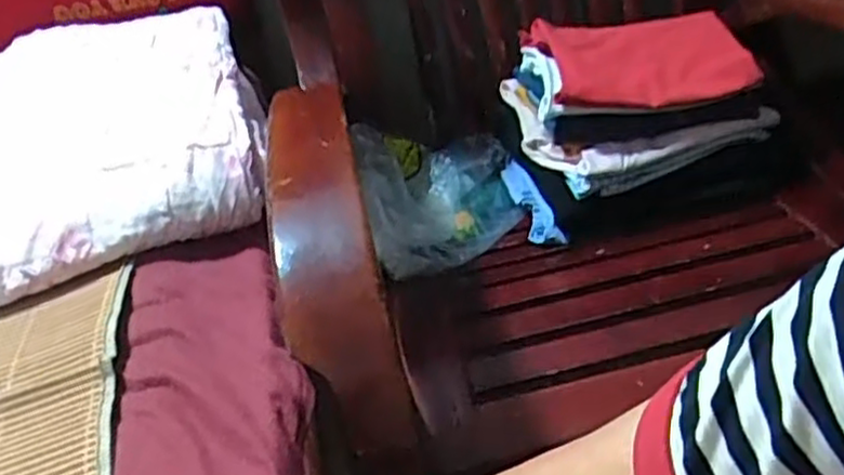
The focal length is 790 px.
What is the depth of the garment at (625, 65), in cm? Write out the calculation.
Edges: (522, 45), (735, 36)
Real size ≈ 24.8 cm
Apparent size = sqrt((735 - 522)^2 + (45 - 36)^2) = 213 px
Depth = focal length * real size / apparent size = 790 * 24.8 / 213 = 92.0 cm
